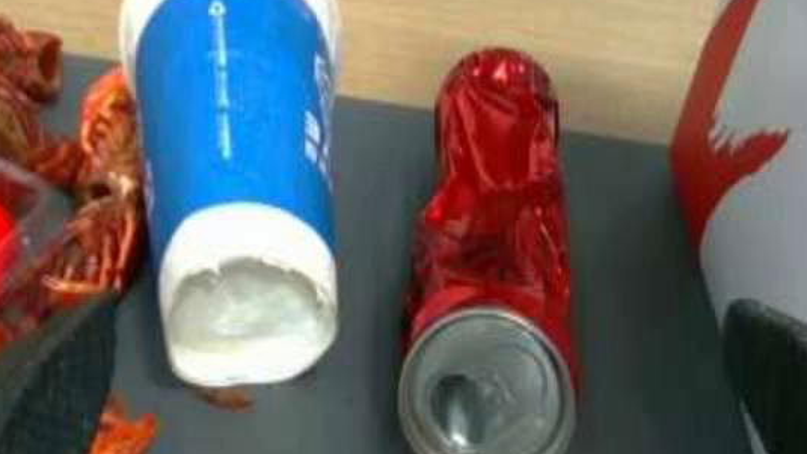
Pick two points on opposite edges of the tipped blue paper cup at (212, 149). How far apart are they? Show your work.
True size ≈ 6.6 cm
Edges: (142, 149), (331, 149)
Size in pixels = 331 − 142 = 189 px
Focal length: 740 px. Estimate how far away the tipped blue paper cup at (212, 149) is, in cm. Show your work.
Distance from the camera = focal length × true size / size in pixels = 740 × 6.6 / 189 = 25.8 cm
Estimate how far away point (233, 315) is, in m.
0.24
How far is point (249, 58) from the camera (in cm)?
25.6
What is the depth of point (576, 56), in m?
0.44
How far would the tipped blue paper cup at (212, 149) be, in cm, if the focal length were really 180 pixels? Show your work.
Distance from the camera = focal length × true size / size in pixels = 180 × 6.6 / 189 = 6.3 cm
